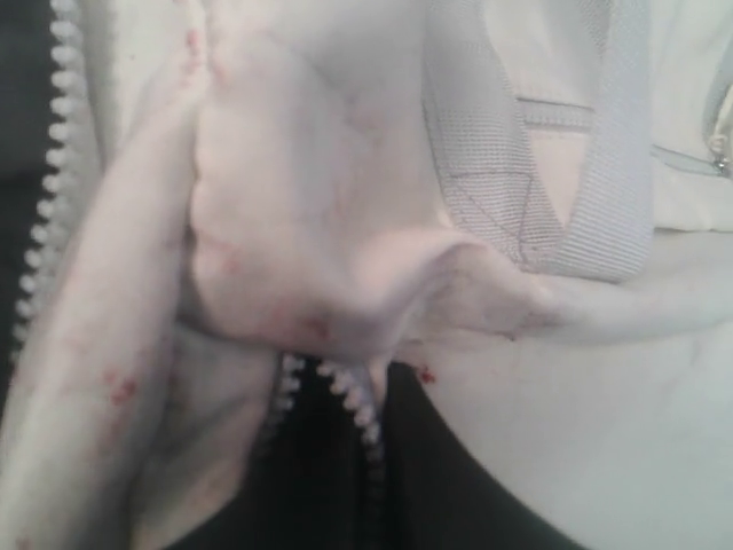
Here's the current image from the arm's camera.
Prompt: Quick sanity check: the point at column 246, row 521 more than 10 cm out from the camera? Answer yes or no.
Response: No.

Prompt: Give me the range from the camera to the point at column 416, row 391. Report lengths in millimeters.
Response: 102 mm.

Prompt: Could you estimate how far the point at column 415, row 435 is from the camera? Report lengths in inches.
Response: 3.4 in.

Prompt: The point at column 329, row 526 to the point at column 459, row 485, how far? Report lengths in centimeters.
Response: 2.0 cm.

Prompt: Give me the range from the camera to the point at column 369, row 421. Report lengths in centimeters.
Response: 9.1 cm.

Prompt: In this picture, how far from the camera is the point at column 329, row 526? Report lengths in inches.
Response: 2.5 in.

